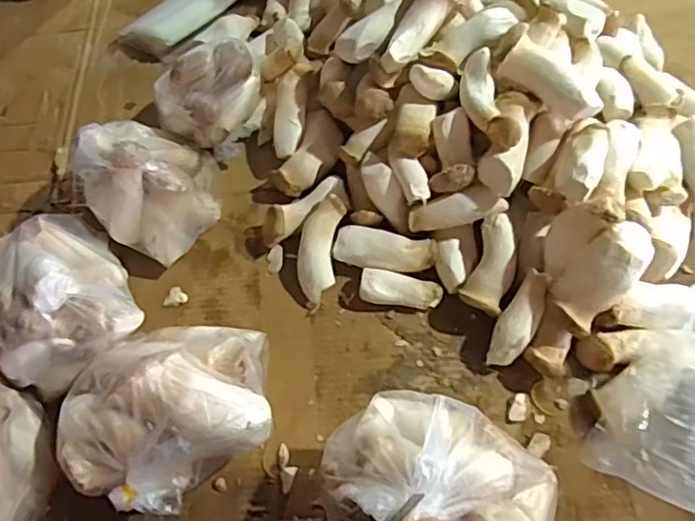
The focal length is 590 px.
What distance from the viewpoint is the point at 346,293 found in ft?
1.975

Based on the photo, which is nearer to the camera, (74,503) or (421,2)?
(74,503)

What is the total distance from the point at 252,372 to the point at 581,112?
14.56 inches

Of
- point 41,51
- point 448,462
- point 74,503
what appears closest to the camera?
point 448,462

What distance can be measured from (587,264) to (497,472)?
192mm

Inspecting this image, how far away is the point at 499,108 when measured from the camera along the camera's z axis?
1.839 feet

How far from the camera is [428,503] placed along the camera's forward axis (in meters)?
0.404

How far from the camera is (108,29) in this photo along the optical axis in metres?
0.784

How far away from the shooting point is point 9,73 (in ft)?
2.393

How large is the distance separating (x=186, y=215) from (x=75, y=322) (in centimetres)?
15.3

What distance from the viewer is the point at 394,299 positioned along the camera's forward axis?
0.579m

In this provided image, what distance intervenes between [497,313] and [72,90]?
1.927 ft

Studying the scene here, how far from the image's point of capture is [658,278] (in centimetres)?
57.3

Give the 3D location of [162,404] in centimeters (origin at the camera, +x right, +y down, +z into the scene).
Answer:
(-14.0, 10.4, 44.8)

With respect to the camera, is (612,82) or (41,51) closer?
(612,82)

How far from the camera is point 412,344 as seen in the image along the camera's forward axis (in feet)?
1.909

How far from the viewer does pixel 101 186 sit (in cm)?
54.9

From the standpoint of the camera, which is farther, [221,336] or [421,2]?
[421,2]

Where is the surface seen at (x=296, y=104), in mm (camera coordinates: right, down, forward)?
(-60, -179, 642)

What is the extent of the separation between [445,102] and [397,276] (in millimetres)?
188

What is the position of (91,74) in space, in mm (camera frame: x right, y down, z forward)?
(-349, -253, 737)

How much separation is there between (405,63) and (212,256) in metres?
0.283

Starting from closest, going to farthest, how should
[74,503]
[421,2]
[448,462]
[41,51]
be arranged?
[448,462]
[74,503]
[421,2]
[41,51]
